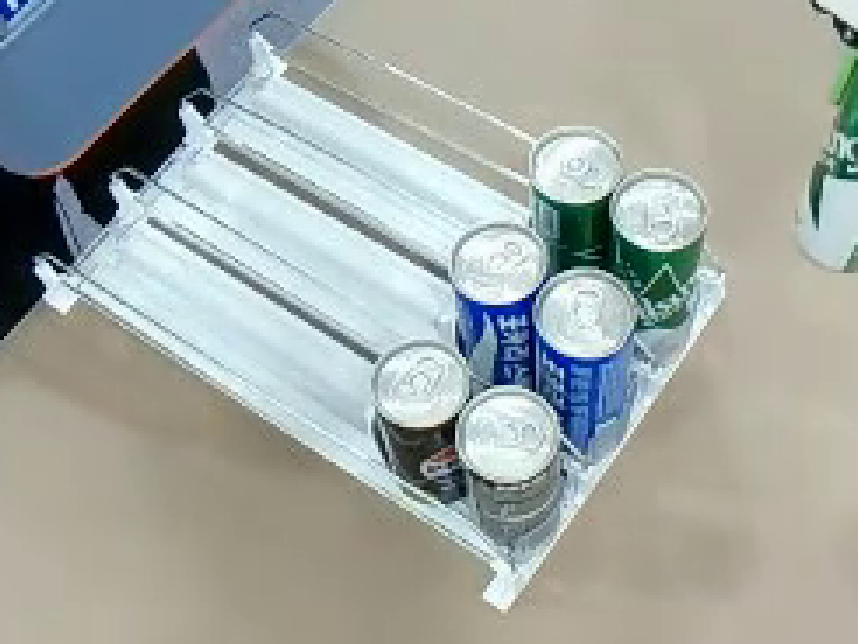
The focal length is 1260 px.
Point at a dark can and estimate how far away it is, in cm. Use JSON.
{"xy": [418, 383], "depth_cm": 64.1}
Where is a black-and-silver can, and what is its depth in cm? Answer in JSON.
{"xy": [513, 439], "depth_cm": 62.2}
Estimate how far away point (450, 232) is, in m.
0.814
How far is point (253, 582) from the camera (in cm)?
73.7
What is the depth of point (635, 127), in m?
0.840
